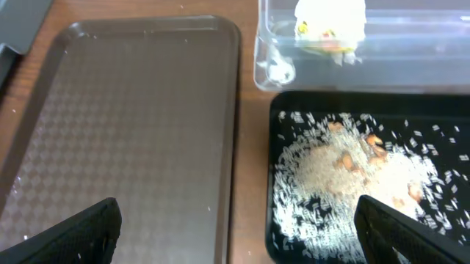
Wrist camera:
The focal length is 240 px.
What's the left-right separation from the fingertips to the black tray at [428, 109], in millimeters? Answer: I'd say 233 millimeters right.
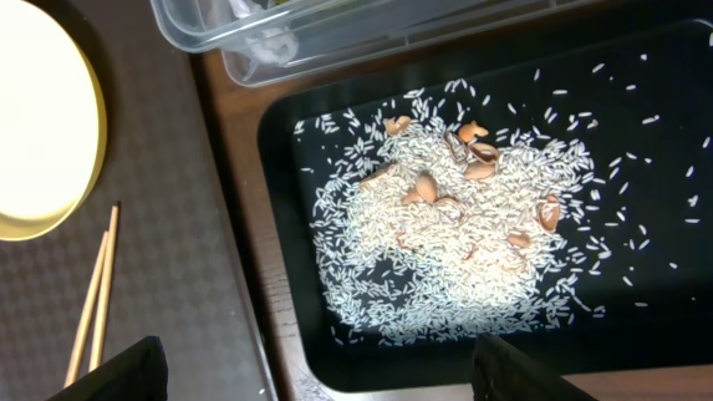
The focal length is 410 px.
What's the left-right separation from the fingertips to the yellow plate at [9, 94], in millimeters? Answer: I'd say 248 millimeters left.
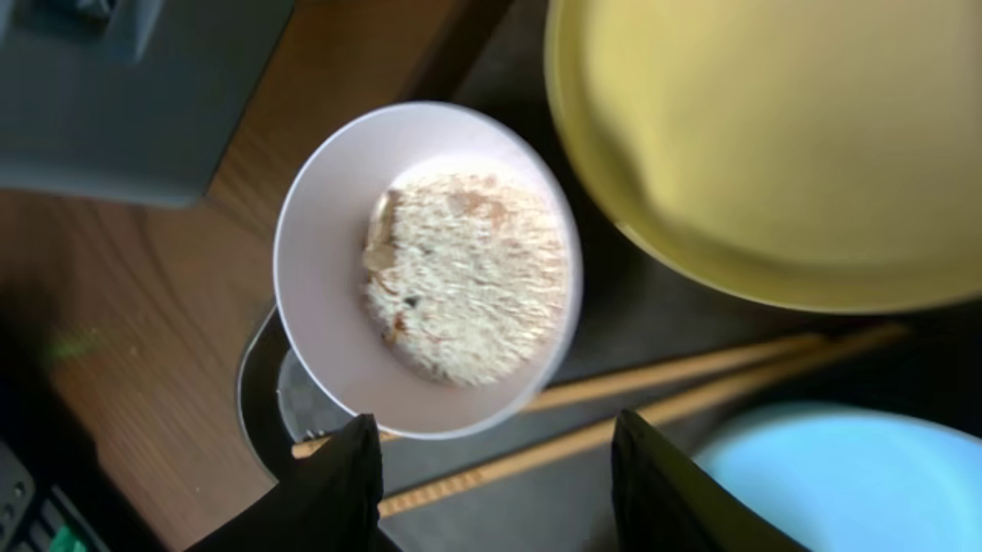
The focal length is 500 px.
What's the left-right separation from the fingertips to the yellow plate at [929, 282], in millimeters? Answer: I'd say 140 millimeters right.
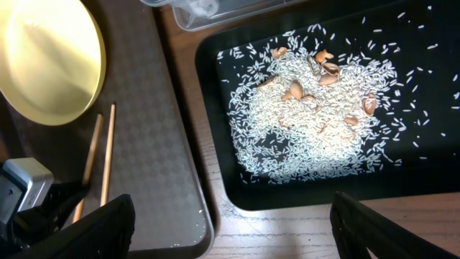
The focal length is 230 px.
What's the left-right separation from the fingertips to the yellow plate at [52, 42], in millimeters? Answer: I'd say 242 millimeters left.
